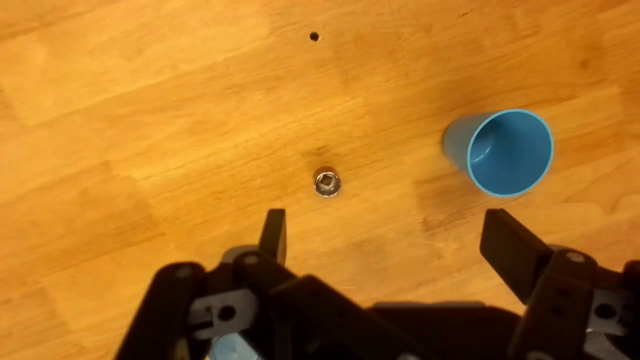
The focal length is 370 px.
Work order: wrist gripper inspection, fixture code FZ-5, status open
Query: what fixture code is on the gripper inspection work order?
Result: The fixture code is FZ-5.
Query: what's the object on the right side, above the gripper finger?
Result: a blue cup
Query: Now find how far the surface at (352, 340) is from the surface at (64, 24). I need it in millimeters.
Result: 412
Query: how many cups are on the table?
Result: just one
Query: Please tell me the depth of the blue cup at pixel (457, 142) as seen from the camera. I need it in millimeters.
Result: 343
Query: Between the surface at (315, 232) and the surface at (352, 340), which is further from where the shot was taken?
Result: surface at (315, 232)
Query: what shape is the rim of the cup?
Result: round
